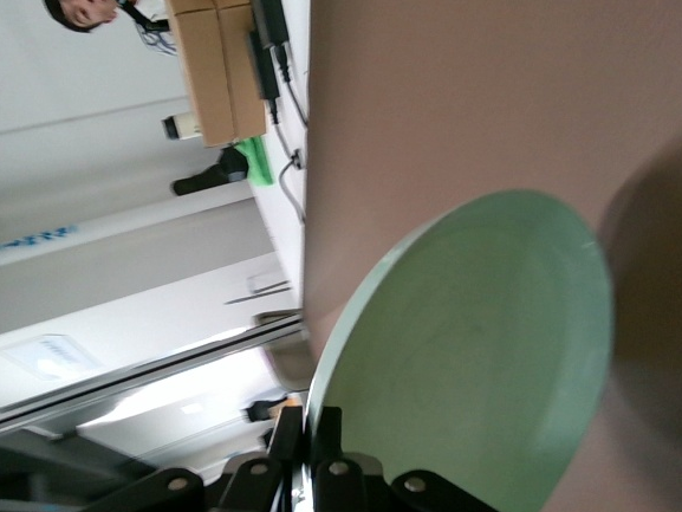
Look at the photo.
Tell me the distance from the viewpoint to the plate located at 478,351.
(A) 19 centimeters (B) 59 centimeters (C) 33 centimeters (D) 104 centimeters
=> (A) 19 centimeters
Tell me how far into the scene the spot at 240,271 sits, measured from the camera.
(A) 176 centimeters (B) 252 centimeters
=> (B) 252 centimeters
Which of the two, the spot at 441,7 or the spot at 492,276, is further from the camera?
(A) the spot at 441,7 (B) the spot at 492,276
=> (A) the spot at 441,7
